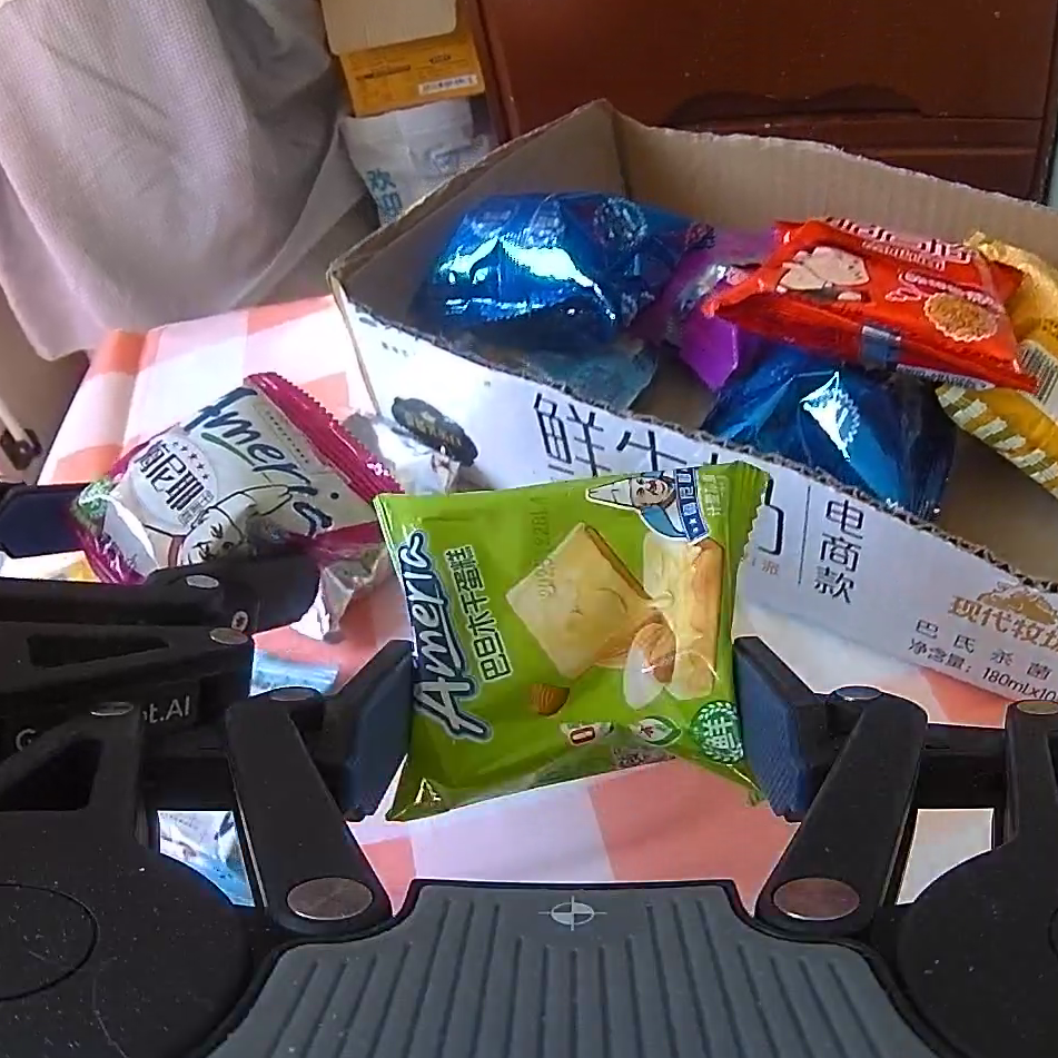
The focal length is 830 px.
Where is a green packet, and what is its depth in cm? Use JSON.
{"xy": [575, 645], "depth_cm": 13.2}
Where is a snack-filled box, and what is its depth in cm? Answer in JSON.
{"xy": [798, 567], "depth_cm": 23.4}
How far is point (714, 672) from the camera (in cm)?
12.7
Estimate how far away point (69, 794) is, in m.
0.071
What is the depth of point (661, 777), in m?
0.230
